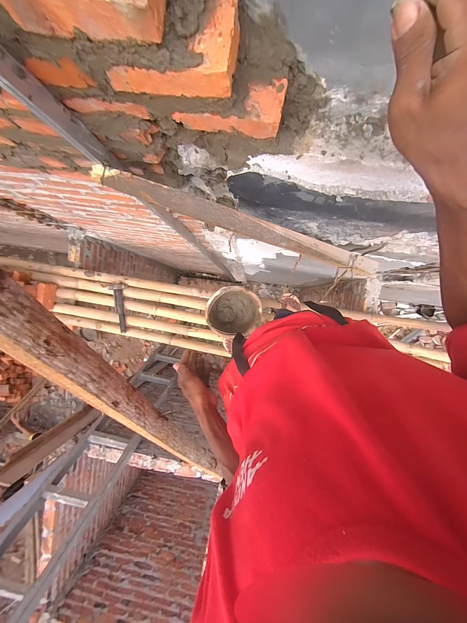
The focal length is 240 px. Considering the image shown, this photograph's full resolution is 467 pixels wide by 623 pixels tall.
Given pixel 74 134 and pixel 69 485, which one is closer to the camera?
pixel 74 134

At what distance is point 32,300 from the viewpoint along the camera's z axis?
27.4cm

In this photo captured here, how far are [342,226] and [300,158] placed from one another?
26.6cm

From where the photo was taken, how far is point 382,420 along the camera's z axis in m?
0.21

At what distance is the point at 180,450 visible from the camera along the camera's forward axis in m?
0.60

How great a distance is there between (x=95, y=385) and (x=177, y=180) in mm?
488

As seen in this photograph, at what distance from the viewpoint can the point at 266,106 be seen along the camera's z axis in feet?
1.06

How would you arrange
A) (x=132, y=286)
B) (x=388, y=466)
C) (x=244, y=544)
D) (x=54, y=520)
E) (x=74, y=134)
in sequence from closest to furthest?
(x=388, y=466) < (x=244, y=544) < (x=74, y=134) < (x=132, y=286) < (x=54, y=520)

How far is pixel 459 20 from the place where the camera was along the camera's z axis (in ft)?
0.52

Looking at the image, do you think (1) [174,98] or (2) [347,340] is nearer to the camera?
(1) [174,98]

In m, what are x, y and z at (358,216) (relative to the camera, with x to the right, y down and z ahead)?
(0.289, -0.219, 0.551)

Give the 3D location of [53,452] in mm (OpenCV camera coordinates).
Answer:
(-1182, 925, 1565)

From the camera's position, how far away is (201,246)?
1243 millimetres

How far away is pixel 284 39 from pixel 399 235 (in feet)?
1.56

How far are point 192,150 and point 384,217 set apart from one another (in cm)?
44.1

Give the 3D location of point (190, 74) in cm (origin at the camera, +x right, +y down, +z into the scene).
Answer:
(-5.0, -27.3, 27.5)

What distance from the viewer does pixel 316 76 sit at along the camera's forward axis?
1.088ft

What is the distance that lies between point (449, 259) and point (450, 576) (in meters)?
0.29

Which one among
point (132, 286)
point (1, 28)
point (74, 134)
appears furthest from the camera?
point (132, 286)

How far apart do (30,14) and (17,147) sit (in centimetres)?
41.1

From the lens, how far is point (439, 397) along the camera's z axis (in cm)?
20.4

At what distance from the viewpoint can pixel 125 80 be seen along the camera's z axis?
0.30m

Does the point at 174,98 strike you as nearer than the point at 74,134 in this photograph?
Yes
